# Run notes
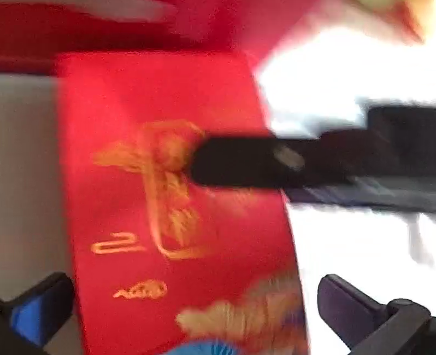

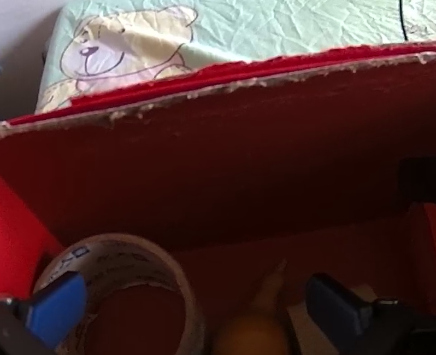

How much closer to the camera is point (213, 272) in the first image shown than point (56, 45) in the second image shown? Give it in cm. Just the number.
28.5
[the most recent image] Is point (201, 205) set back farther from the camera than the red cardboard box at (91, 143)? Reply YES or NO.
YES
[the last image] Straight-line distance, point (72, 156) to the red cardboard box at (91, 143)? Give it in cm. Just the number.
1.2
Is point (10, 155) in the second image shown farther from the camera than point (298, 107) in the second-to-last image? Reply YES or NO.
NO
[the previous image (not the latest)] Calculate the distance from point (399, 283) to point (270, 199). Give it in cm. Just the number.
13.1
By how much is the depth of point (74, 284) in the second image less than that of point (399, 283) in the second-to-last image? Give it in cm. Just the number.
9.3
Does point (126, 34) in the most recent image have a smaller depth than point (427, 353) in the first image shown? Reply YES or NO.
NO
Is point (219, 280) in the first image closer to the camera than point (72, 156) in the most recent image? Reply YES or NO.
YES
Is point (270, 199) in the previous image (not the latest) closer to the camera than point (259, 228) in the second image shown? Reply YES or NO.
YES
